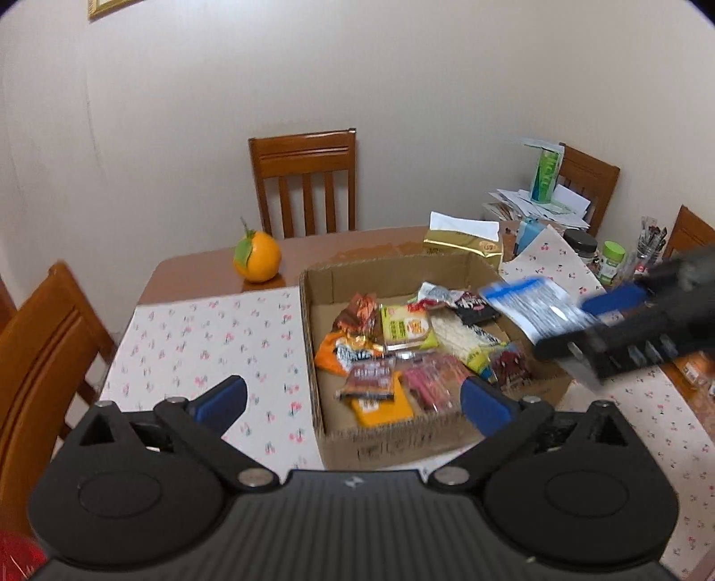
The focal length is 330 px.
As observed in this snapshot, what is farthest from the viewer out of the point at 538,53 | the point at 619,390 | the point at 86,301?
the point at 538,53

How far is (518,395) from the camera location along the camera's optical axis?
25.1cm

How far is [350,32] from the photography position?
0.90m

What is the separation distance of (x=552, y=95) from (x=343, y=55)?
96.0 centimetres

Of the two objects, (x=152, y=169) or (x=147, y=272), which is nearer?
(x=152, y=169)

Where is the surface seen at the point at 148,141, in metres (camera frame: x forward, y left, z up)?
(0.973, 0.771, 0.598)

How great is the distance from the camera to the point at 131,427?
0.230 feet

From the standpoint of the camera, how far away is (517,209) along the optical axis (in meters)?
1.12

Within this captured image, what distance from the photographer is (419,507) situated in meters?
0.05

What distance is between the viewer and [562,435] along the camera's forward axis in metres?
0.08

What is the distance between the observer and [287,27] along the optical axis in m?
0.85

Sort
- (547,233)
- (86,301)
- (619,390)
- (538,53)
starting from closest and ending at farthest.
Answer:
(619,390) < (86,301) < (547,233) < (538,53)

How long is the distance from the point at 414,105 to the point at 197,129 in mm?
819

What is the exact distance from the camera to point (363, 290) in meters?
0.46

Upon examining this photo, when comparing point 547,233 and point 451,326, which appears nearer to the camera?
point 451,326

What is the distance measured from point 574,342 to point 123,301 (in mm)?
1722

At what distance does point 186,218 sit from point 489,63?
1392mm

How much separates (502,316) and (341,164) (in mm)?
934

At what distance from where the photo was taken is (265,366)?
1.268 ft

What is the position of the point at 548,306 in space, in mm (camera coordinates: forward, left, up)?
(207, -138, -4)

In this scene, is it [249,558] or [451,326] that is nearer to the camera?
[249,558]

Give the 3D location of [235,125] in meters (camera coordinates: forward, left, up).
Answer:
(1.033, 0.429, 0.633)

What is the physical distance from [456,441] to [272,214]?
111.6cm
